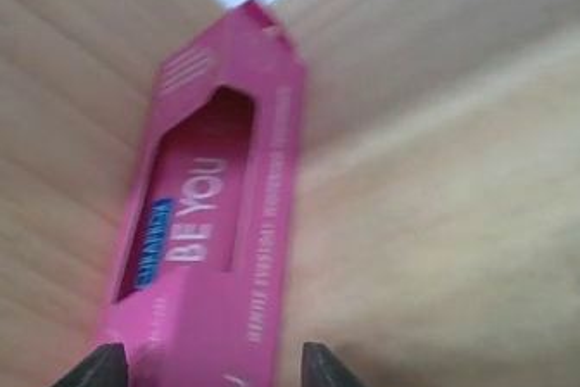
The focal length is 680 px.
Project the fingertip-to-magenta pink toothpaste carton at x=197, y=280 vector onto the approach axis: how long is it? I'd say 2.3 centimetres.
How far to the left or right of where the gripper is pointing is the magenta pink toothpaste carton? Best guess: 0.4 centimetres left.
